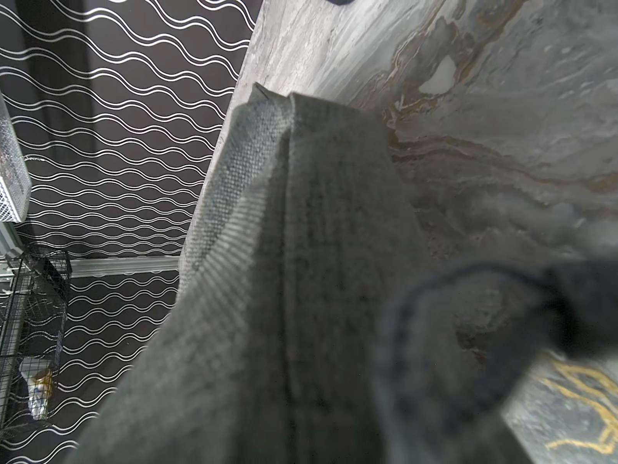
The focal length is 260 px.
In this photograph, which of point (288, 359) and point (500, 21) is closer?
point (288, 359)

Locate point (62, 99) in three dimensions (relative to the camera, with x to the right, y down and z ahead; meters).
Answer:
(-0.419, -0.211, 0.404)

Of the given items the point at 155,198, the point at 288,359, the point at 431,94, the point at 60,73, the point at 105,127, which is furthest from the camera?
the point at 155,198

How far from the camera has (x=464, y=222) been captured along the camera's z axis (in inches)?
5.87

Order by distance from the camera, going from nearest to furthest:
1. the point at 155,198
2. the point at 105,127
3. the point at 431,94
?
1. the point at 431,94
2. the point at 105,127
3. the point at 155,198

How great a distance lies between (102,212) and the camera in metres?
0.622

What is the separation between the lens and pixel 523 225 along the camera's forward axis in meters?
0.129

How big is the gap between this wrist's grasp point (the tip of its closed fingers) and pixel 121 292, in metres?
0.897

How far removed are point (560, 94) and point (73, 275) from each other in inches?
40.39

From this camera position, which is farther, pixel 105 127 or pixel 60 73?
pixel 105 127

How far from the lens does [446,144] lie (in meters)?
0.157

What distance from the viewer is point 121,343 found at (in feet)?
2.311

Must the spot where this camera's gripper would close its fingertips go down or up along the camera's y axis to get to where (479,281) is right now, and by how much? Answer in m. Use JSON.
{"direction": "up", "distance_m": 0.025}

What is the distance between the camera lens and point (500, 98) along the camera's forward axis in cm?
13.6

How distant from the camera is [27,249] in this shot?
0.579 meters

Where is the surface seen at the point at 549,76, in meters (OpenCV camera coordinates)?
(0.106, -0.064, 0.122)

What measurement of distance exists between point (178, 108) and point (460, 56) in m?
0.488

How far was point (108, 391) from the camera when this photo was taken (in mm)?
643

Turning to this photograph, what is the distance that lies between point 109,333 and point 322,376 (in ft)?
2.928

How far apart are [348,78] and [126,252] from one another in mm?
844

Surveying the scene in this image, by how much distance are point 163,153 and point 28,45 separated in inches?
9.50

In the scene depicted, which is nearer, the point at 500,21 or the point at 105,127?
the point at 500,21

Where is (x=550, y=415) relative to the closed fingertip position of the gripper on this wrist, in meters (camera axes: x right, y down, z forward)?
(0.111, 0.025, 0.026)

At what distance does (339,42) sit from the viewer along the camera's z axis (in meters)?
0.229

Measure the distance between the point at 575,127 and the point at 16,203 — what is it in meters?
0.645

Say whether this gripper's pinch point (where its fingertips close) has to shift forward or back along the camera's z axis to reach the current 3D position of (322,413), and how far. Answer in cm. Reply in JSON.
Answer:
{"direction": "back", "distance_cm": 3.9}

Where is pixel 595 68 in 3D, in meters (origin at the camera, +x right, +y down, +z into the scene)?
(0.114, -0.061, 0.112)
